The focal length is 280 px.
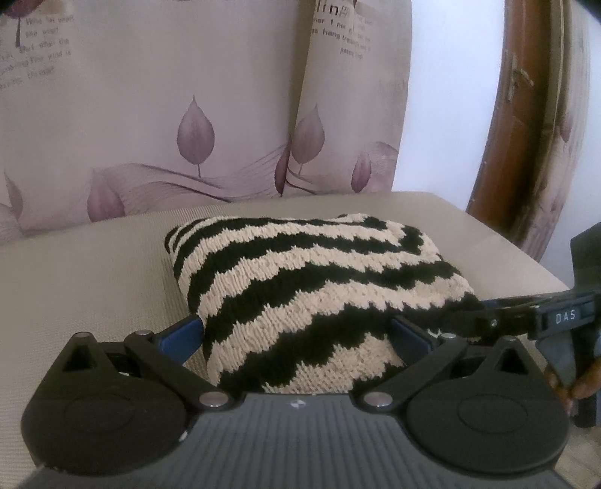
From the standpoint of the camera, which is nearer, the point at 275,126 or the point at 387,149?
the point at 275,126

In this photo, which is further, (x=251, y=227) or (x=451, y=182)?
(x=451, y=182)

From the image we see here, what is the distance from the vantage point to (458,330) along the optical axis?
14.7 cm

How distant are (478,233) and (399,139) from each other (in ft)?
0.75

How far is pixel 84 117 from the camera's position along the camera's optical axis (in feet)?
0.74

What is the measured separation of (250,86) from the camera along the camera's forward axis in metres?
0.31

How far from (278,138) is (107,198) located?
0.25 meters

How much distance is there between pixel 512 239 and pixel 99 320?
134.3 cm

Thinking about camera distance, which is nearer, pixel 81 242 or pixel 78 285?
pixel 78 285

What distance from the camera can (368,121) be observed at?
403 mm

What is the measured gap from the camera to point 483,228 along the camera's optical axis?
458 millimetres

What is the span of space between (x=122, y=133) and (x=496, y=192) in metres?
1.07

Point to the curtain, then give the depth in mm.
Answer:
(169, 105), 277 mm

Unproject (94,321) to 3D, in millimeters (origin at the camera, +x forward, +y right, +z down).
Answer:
(164, -154, 51)

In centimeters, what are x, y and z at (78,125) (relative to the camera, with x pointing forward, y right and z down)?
(22.8, -26.3, -15.4)

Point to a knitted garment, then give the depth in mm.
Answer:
[308, 286], 144 mm

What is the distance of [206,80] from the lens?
0.28 metres

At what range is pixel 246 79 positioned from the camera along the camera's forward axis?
0.30 metres

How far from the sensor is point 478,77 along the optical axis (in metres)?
0.47
